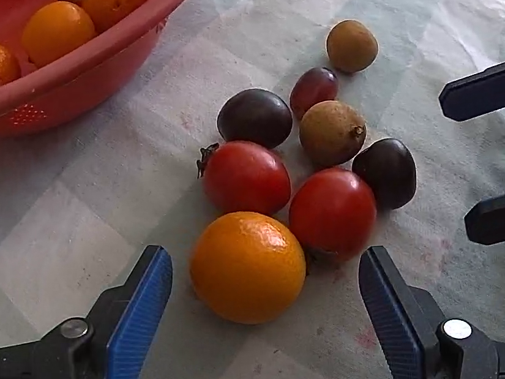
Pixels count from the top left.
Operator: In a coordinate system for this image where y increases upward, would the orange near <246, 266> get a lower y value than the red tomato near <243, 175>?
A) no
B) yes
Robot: B
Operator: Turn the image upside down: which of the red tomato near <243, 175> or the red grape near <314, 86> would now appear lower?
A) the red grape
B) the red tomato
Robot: A
